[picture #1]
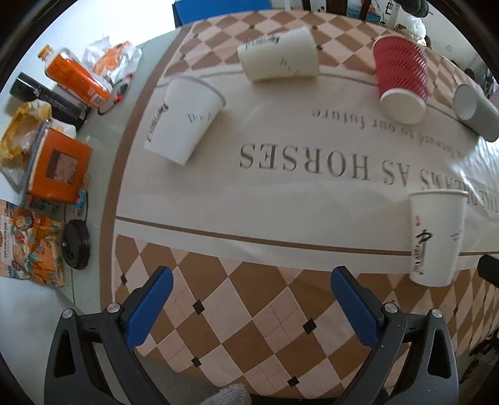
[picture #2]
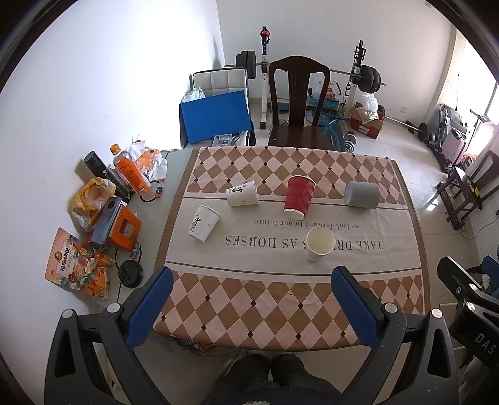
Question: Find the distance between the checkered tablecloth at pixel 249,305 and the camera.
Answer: Roughly 454 mm.

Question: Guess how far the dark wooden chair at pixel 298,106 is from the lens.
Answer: Somewhere near 1196 mm.

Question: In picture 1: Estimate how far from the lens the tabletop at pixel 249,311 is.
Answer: The camera is 180 mm from the tabletop at pixel 249,311.

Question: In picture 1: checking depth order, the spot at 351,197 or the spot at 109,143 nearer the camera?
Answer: The spot at 351,197, it seems.

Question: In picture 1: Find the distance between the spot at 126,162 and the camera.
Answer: I'd say 240 mm.

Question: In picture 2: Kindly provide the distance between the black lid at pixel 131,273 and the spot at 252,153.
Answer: ~612 mm

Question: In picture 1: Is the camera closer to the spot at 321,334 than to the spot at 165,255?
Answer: yes

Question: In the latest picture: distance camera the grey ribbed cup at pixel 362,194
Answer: Around 518 mm.

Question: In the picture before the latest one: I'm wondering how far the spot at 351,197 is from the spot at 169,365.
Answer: I get 315 mm.

